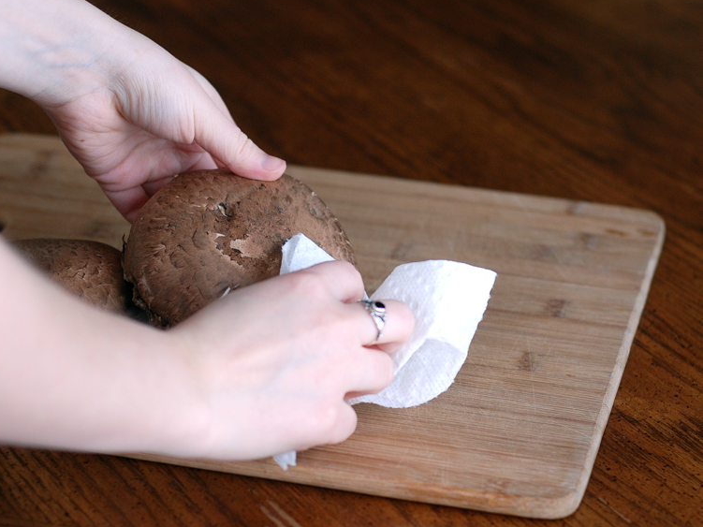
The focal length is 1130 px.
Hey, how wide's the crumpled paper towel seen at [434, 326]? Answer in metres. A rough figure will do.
0.12
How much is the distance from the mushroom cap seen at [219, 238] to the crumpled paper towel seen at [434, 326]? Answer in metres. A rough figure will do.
0.11
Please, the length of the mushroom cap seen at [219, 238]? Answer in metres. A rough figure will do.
0.10
